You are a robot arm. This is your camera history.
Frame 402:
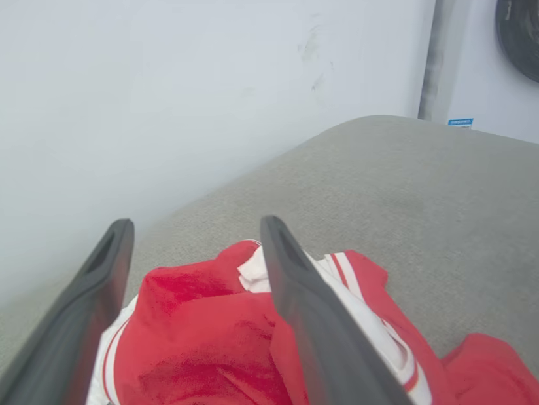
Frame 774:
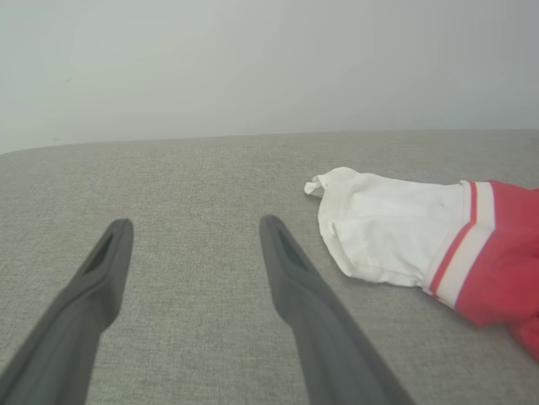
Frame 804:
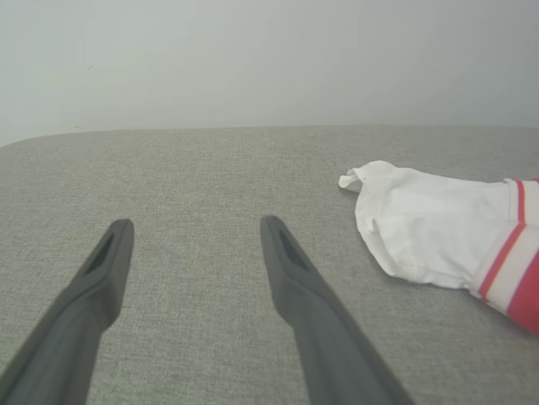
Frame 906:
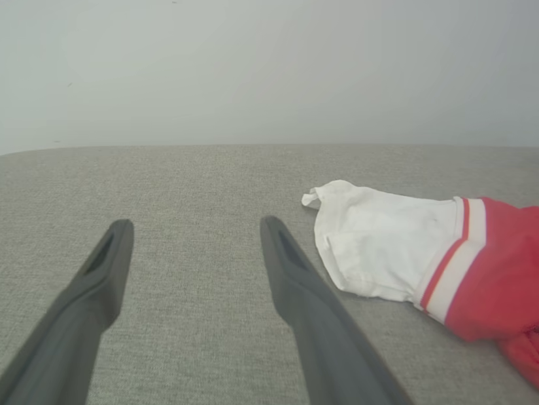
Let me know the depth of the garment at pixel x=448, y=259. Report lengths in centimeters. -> 20.2
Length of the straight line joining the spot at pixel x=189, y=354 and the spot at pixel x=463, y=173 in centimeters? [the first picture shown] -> 41.7
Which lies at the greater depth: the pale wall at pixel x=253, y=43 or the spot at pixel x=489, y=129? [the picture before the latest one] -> pale wall at pixel x=253, y=43
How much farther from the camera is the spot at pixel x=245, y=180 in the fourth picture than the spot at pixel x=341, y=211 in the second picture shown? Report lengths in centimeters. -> 7.6
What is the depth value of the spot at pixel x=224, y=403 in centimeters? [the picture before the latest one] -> 14.2
